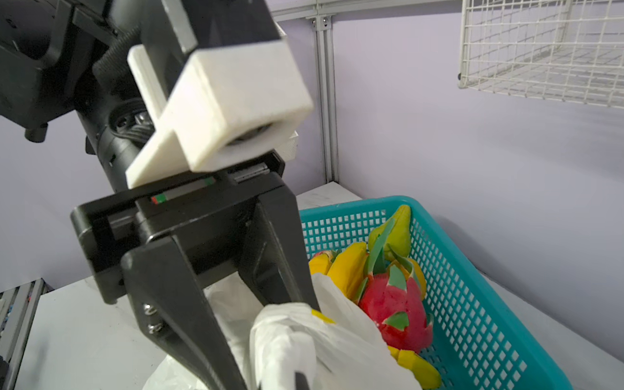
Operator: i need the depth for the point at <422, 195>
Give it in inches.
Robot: Looking through the camera, the point at <422, 195> is about 25.3 inches away.
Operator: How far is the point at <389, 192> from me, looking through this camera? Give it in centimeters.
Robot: The depth of the point at <389, 192> is 72.4 centimeters.
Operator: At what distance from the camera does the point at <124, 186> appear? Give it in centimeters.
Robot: Along the camera's viewing axis, the point at <124, 186> is 15.6 centimeters out.
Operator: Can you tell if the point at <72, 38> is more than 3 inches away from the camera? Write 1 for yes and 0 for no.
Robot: 1
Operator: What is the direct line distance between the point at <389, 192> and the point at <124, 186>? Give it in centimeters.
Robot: As the crow flies, the point at <389, 192> to the point at <124, 186> is 62.6 centimeters.
